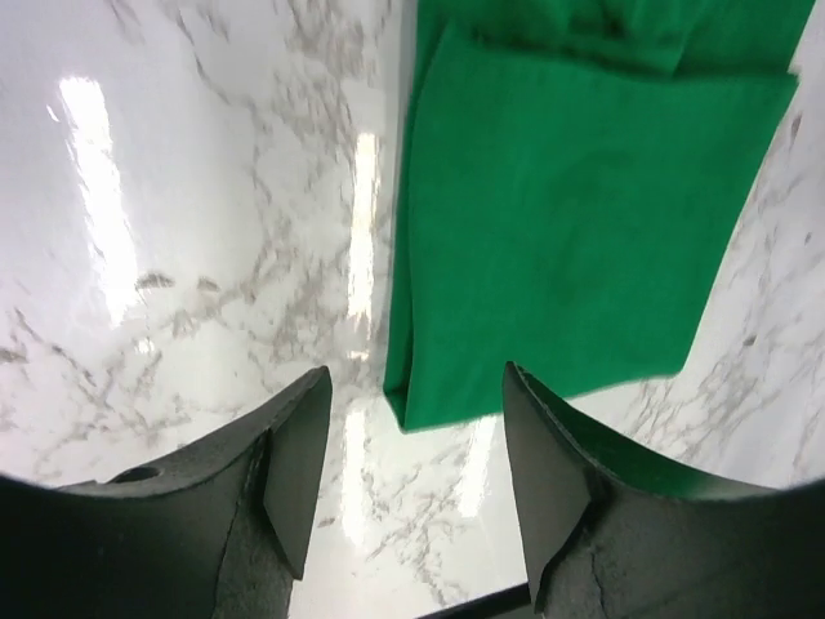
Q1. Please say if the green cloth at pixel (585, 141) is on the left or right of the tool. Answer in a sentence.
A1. With respect to the fingers, the green cloth at pixel (585, 141) is located on the right.

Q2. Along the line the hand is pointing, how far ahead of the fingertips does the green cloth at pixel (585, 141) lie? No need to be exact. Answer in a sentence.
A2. The axial distance from the jaws to the green cloth at pixel (585, 141) is 130 millimeters.

